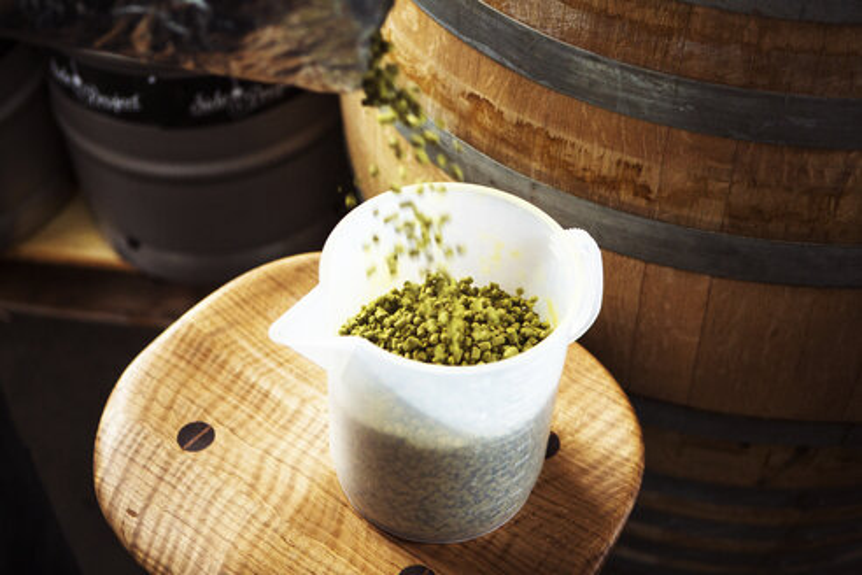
the white plastic beaker camera distance ... 32 inches.
viewer distance to the hop pellet pile ... 33 inches.
viewer distance to the jug handle at <593, 288> ... 34 inches.
camera range to the jug spout ... 33 inches.
distance between point <768, 42> and the white plastic beaker at <438, 409> ... 11 inches.
point <768, 42> camera depth ... 33 inches.
